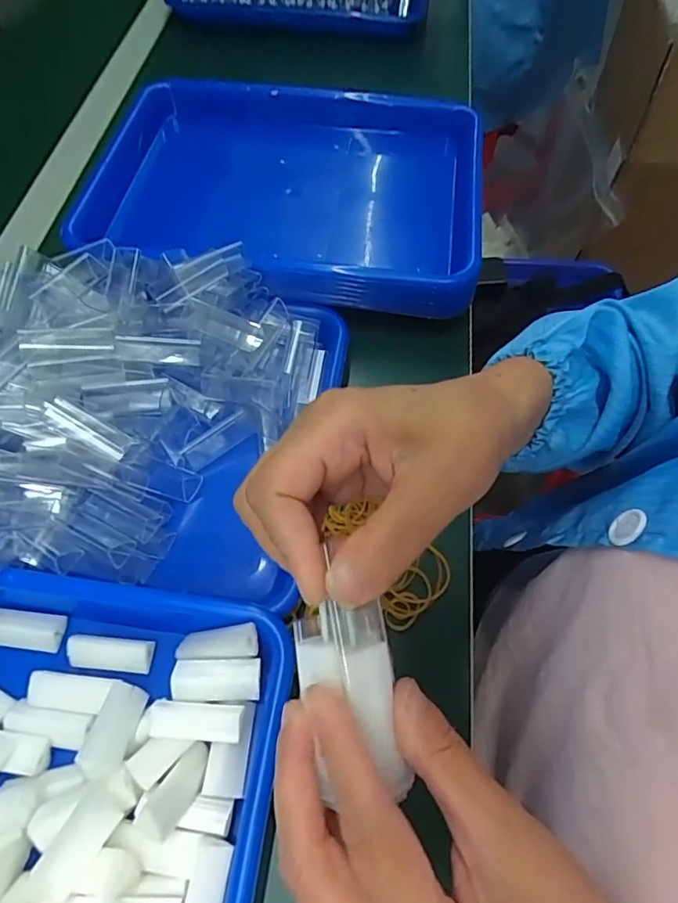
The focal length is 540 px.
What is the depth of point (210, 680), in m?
0.280
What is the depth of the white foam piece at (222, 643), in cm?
30.0
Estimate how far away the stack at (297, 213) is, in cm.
47.8
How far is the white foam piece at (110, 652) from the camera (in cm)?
30.9
